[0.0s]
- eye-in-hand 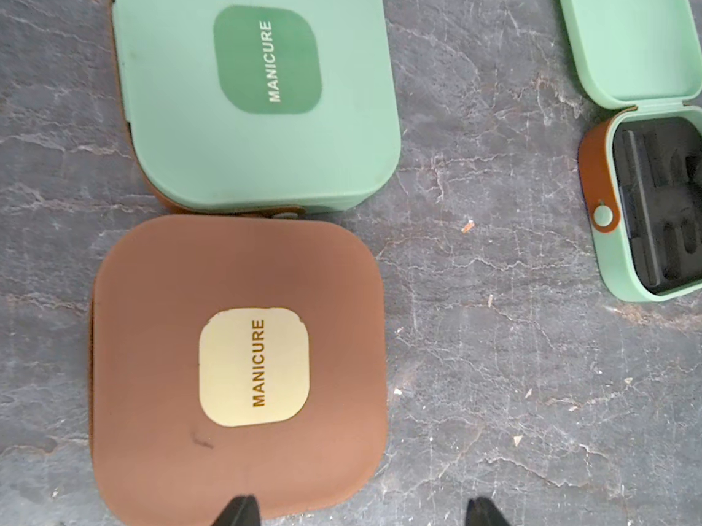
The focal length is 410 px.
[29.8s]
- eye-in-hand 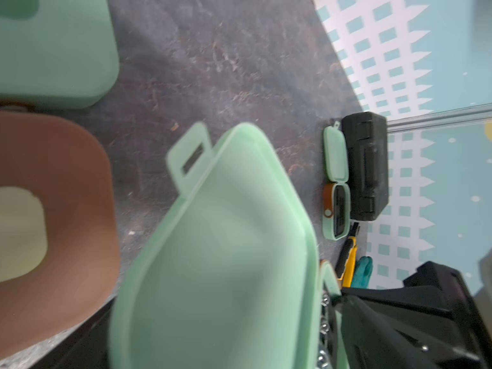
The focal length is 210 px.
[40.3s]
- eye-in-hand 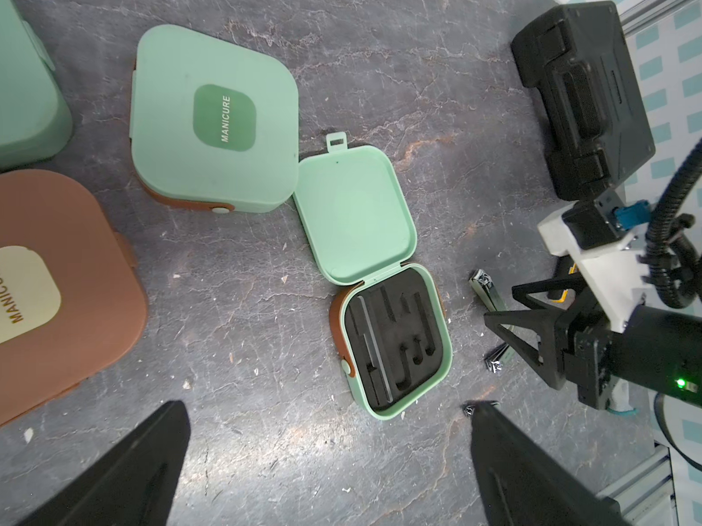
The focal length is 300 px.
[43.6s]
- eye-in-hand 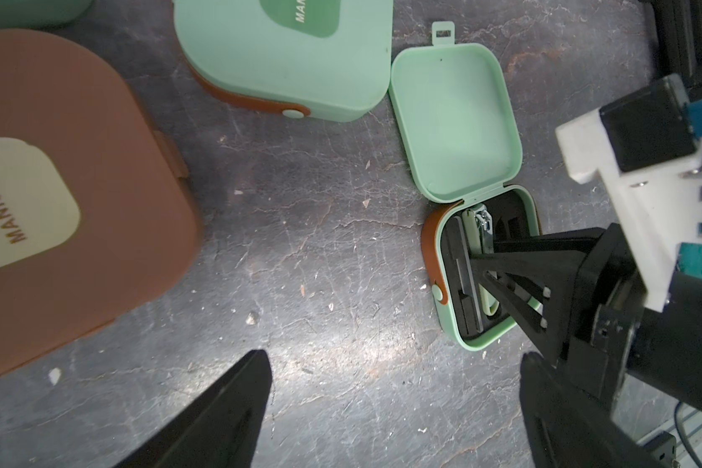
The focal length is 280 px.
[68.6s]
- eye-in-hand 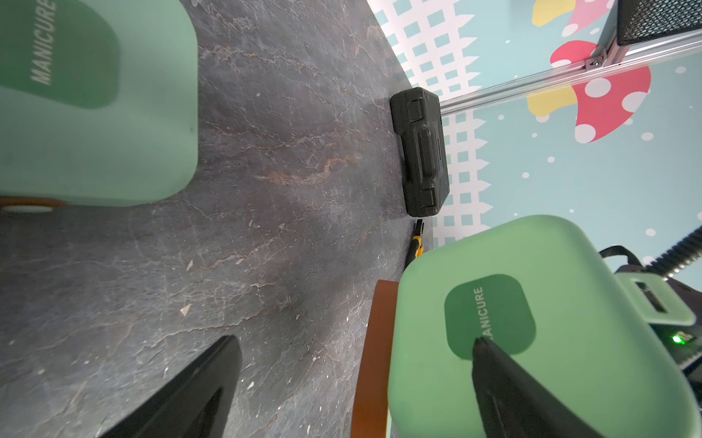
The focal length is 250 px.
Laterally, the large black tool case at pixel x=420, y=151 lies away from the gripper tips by 13 cm right.
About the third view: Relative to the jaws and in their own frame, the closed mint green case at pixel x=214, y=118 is 7 cm left, 7 cm up and 15 cm forward.
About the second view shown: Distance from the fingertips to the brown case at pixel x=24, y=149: 12 cm.
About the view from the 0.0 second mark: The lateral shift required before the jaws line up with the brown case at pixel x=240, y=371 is 4 cm left.
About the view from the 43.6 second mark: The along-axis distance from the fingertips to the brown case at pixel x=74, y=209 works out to 3 cm.
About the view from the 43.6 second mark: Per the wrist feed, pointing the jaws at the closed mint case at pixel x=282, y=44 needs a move up.
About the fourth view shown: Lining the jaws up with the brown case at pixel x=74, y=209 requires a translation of 12 cm left and 4 cm up.
